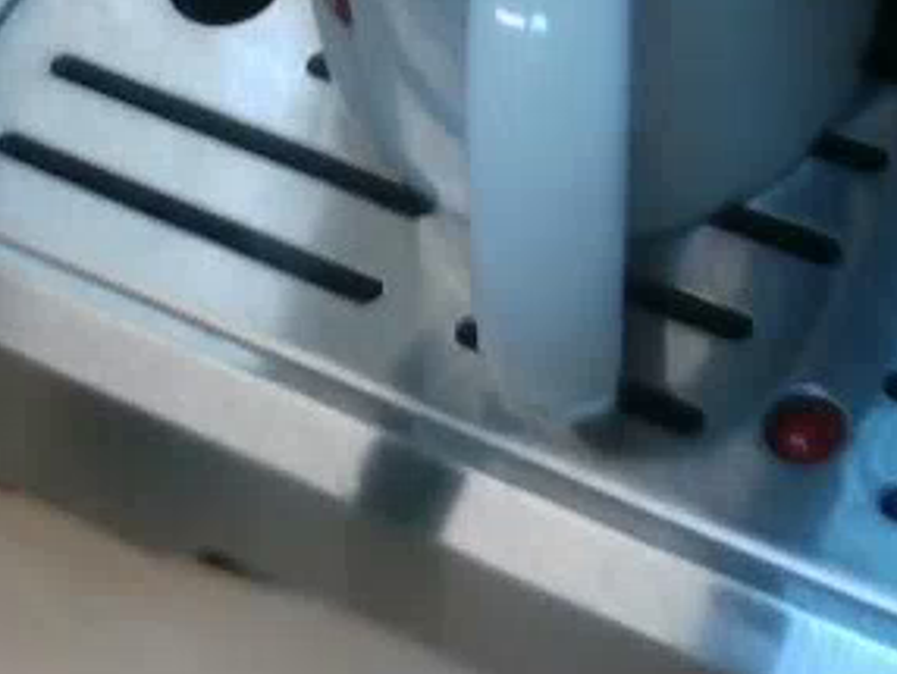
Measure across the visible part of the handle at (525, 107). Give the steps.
Real size ≈ 1.6 cm
Opposite edges: (469, 106), (628, 111)
Apparent size = √((628 - 469)² + (111 - 106)²) = 159 px
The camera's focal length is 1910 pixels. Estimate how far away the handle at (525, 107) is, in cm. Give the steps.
Distance from the camera = focal length × real size / apparent size = 1910 × 1.6 / 159 = 19.2 cm
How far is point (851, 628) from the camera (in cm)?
23.9
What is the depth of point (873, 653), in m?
0.238
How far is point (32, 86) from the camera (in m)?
0.293
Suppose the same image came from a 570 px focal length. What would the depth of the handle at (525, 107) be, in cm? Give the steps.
Distance from the camera = focal length × real size / apparent size = 570 × 1.6 / 159 = 5.7 cm
